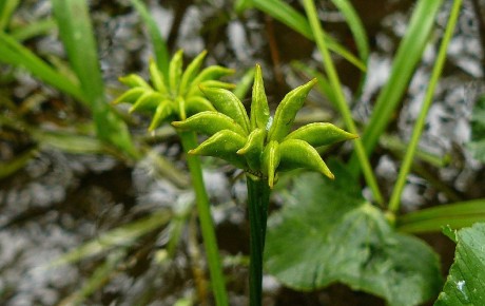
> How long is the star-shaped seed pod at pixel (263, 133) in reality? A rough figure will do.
close to 0.03 m
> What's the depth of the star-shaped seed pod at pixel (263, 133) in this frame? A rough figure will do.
The depth is 0.14 m.
